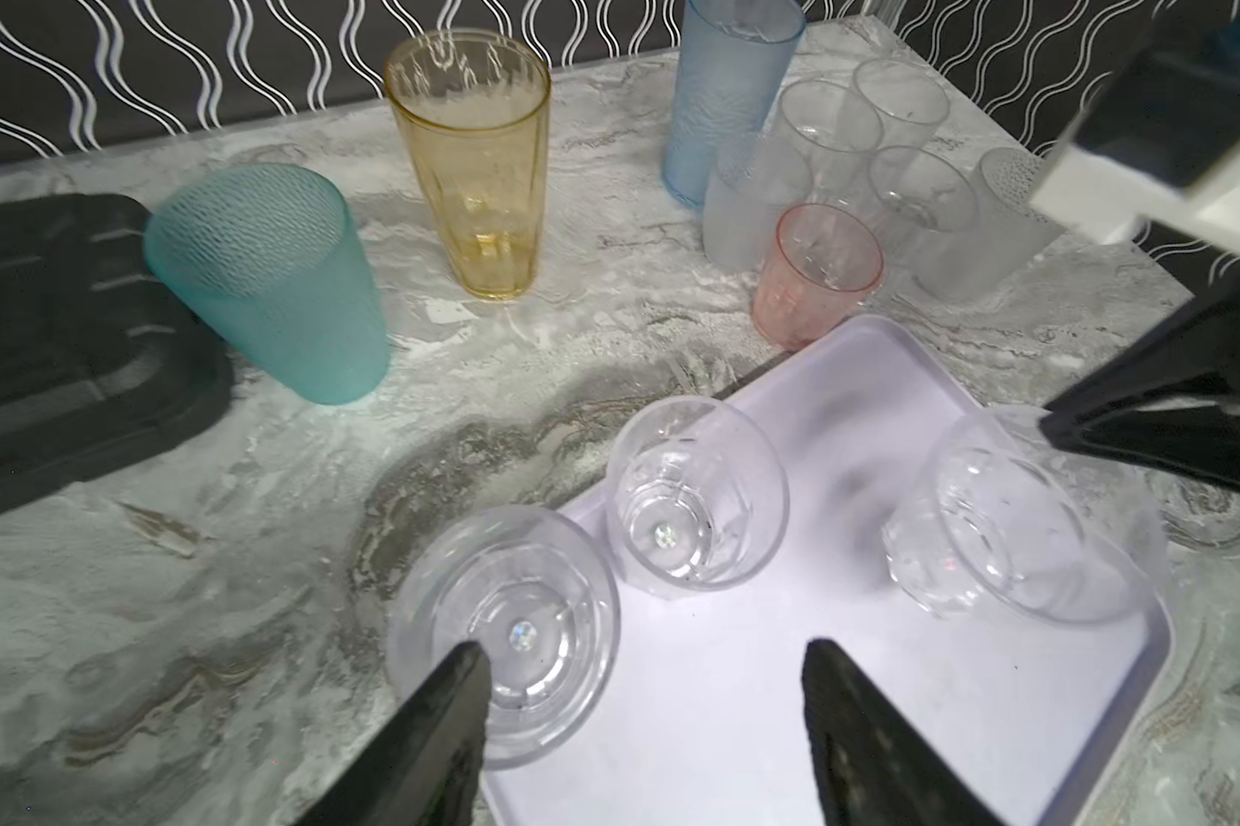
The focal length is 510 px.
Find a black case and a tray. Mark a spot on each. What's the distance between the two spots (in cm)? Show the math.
Black case: pixel (86, 374), depth ≈ 23.1 cm
Tray: pixel (683, 772), depth ≈ 24.8 cm
Offset across the image ≈ 32.9 cm
Depth offset = 24.8 − 23.1 = 1.7 cm
Straight-line distance = √(offset across the image² + depth offset²) = √(32.9² + 1.7²) = 32.9 cm
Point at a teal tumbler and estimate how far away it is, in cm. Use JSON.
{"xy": [252, 243], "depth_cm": 26.5}
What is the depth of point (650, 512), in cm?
30.1
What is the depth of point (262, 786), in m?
0.224
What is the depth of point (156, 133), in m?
0.413
